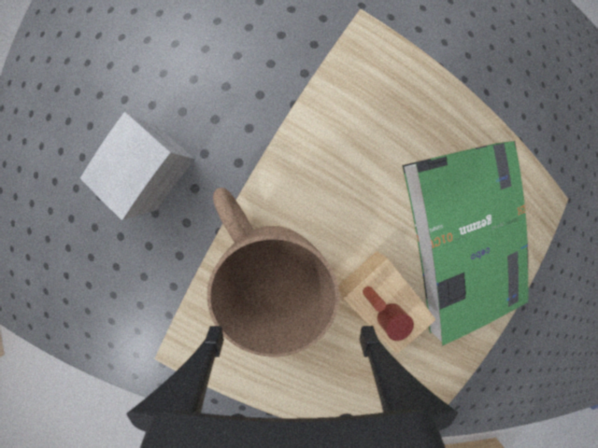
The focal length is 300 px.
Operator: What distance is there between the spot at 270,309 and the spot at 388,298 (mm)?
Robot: About 101 millimetres
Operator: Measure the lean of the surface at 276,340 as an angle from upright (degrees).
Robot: About 2°
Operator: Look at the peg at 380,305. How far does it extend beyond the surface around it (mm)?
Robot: About 30 millimetres
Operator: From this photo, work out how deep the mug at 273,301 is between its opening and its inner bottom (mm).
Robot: About 65 millimetres
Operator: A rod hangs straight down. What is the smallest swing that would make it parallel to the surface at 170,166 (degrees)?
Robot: About 0°
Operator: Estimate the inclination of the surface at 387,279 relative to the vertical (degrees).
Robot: About 90°
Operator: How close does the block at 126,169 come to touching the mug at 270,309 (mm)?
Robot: About 36 millimetres
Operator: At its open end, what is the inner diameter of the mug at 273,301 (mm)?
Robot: About 80 millimetres
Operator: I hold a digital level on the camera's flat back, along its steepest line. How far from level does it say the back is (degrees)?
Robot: About 10°
